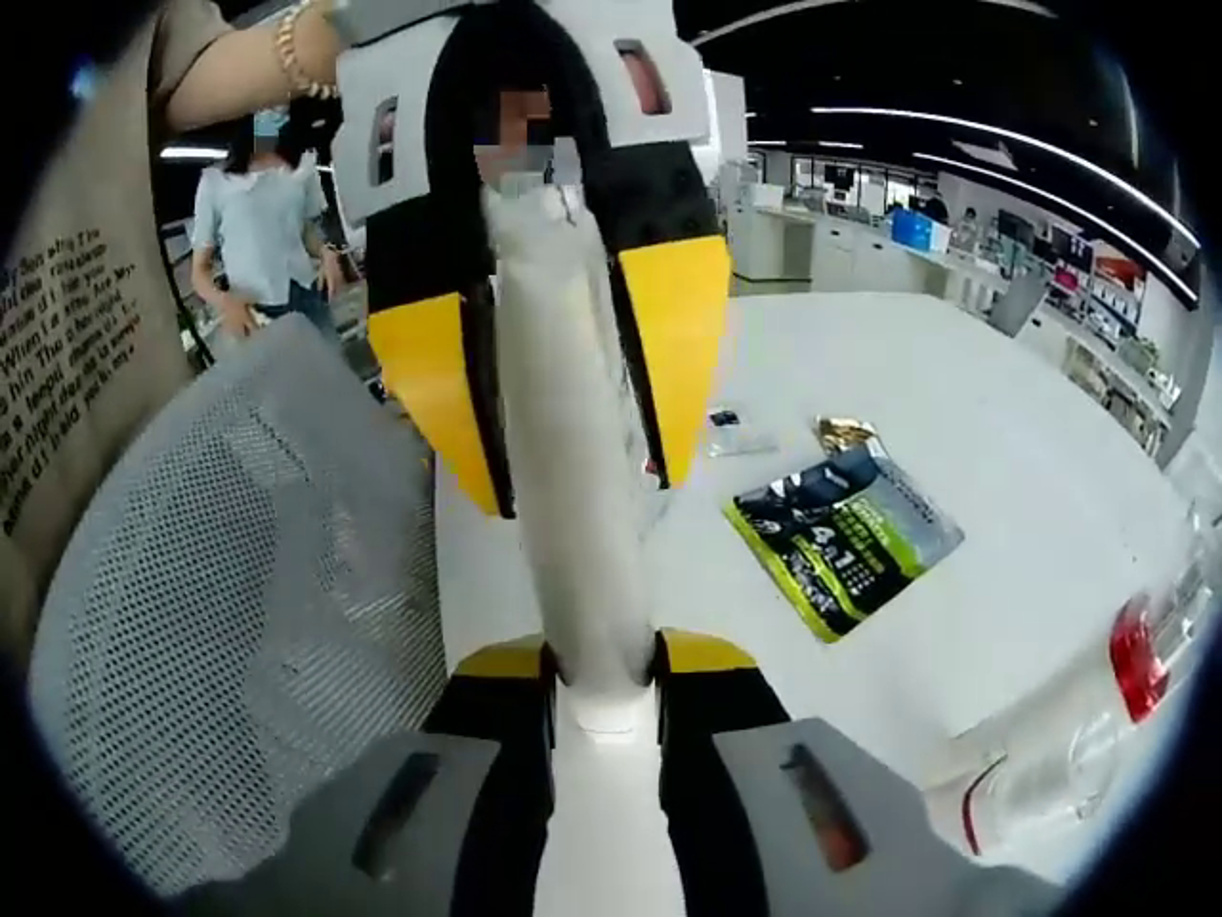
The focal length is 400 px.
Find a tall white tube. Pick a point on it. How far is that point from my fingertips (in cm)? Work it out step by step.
Where the fingertips would meet: at (640, 621), depth ≈ 12.8 cm
Tall white tube: at (569, 467), depth ≈ 7.3 cm
Forward = object depth - fingertip depth = 7.3 - 12.8 = -5.5 cm
Right of the fingertips ≈ -1.8 cm
Down from the fingertips ≈ -5.4 cm
Total distance = √(forward² + right² + down²) = √((-5.5)² + (-1.8)² + (-5.4)²) = 7.9 cm
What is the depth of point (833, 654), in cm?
16.2
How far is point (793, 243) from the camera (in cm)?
303.4
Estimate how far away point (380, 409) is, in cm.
28.5
